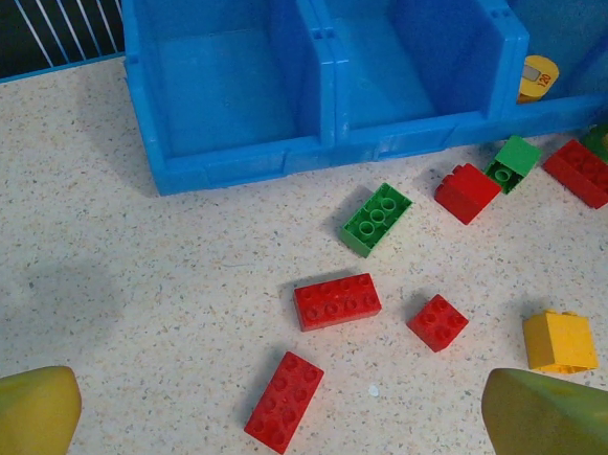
A ruler laid along the green lego near x=374, y=220 would read about 6.8cm.
In real life, the red lego near x=276, y=416 is about 6.2cm long.
The breadth of the red lego near x=276, y=416 is about 3.1cm.
Straight-line distance, the bright blue three-compartment plastic tray near x=257, y=85 to the red lego near x=276, y=416: 33.2cm.
The range from the camera to the bright blue three-compartment plastic tray is 44.1cm.
